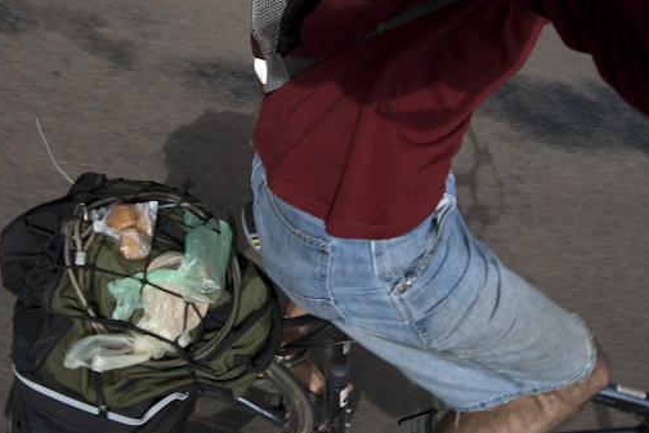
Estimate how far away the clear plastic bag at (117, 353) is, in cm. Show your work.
Endpoints: (67, 351), (171, 350)
True span ≈ 21.6 cm
Apparent span = sqrt((171 - 67)^2 + (351 - 350)^2) = 104 px
Focal length ≈ 790 px
Distance from the camera = focal length * true span / apparent span = 790 * 21.6 / 104 = 164.1 cm
